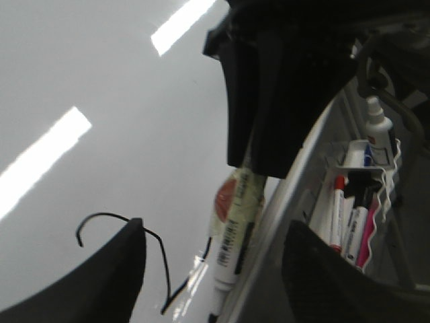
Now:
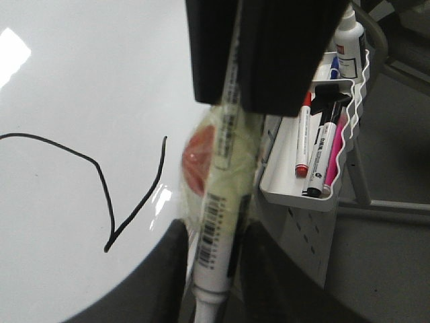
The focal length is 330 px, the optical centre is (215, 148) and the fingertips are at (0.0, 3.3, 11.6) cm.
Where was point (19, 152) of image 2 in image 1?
[105, 228]
